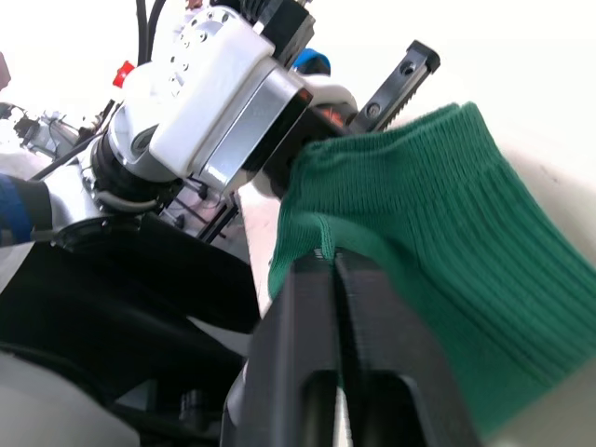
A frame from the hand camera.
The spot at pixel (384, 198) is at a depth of 13.0 cm.
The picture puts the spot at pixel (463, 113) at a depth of 12.2 cm.
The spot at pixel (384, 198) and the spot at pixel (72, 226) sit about 24.7 cm from each other.
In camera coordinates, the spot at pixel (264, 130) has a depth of 11.3 cm.
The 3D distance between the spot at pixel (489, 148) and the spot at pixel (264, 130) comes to 7.5 cm.
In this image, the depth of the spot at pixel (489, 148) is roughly 12.2 cm.
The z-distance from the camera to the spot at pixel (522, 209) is 11.5 cm.
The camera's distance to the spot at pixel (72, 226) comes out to 27.4 cm.
